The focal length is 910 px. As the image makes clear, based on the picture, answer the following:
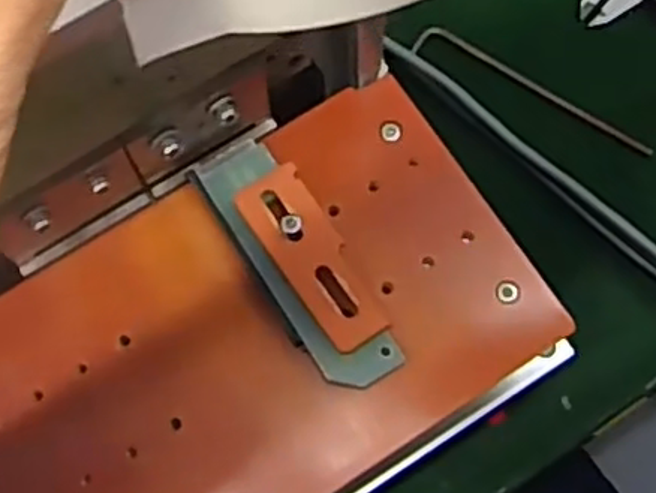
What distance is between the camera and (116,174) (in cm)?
35.6

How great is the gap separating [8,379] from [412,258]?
16.9cm

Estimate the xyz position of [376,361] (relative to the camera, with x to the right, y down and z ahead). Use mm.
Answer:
(19, 45, 352)

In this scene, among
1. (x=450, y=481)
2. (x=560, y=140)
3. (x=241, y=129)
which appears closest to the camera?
(x=241, y=129)

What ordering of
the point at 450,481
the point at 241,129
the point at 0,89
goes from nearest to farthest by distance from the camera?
the point at 0,89 < the point at 241,129 < the point at 450,481

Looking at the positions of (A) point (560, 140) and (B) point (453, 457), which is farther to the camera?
(A) point (560, 140)

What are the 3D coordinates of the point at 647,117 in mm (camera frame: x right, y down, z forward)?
(177, -71, 508)

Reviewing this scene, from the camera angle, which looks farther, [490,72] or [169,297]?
[490,72]

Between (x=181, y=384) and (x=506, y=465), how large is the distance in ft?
0.617

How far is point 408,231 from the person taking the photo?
14.86 inches

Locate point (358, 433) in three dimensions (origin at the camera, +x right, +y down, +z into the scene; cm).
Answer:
(1.2, 7.4, 35.6)

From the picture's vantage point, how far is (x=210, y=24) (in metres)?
0.169

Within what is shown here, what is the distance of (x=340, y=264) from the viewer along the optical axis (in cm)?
36.2

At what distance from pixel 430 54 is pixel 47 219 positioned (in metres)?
0.255

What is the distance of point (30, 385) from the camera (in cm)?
36.1

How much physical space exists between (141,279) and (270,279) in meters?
0.053

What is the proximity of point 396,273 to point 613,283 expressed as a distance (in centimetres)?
15.8

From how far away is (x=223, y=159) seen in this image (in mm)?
380

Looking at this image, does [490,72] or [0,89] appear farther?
[490,72]

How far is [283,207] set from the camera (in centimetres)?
36.9

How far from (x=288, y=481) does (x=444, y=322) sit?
0.089m

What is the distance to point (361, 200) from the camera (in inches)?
15.03

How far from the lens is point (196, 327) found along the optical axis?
0.364 metres
